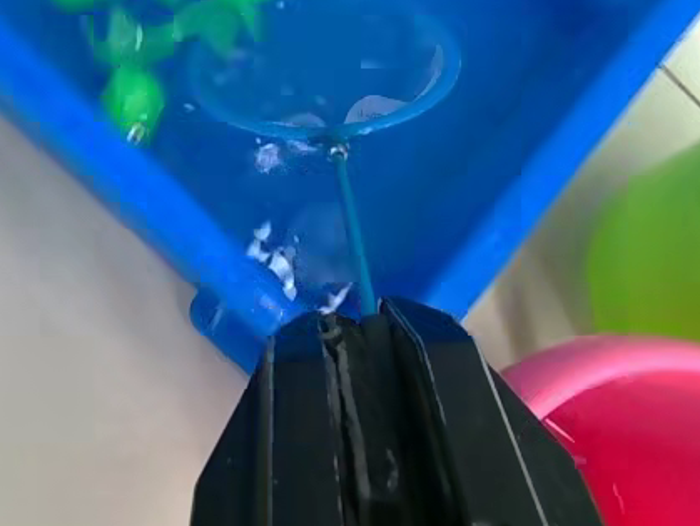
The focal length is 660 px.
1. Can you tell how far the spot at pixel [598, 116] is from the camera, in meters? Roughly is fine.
About 0.17 meters.
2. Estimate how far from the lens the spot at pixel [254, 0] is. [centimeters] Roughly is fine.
20 centimeters from the camera.
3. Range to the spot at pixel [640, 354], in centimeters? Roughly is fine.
Looks like 14 centimeters.
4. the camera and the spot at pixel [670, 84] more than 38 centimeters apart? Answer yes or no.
no
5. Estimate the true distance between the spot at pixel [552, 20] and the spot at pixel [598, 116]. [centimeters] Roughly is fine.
Just about 9 centimeters.
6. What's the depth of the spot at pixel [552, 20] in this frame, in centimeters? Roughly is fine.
I'd say 24 centimeters.
